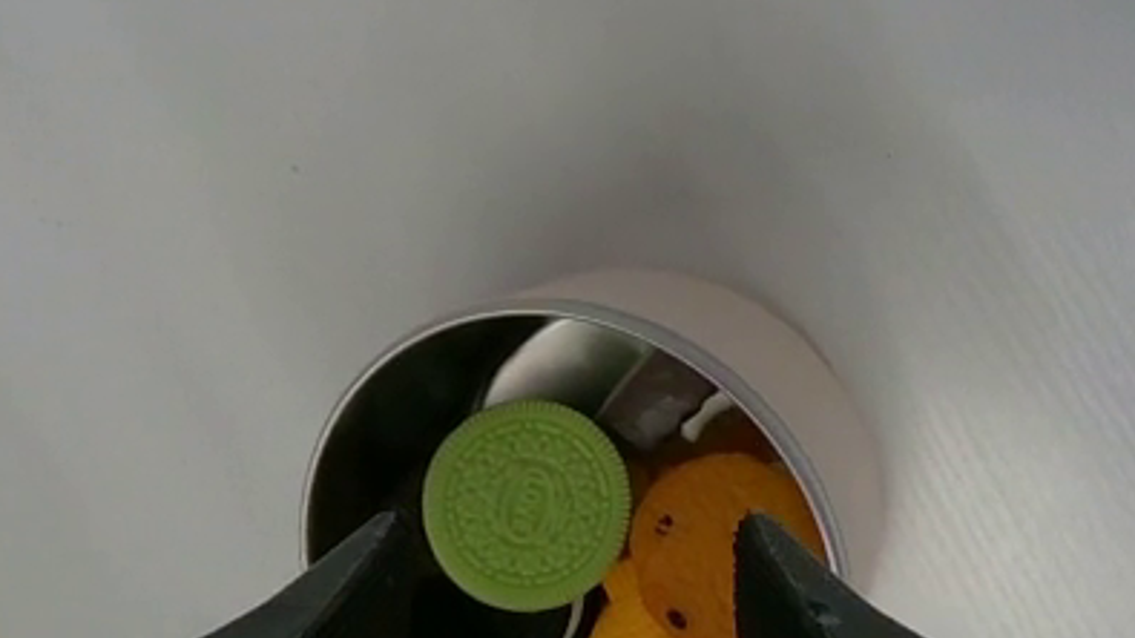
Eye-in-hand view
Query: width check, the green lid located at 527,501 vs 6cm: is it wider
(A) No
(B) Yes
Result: A
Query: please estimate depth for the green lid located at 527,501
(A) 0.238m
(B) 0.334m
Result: A
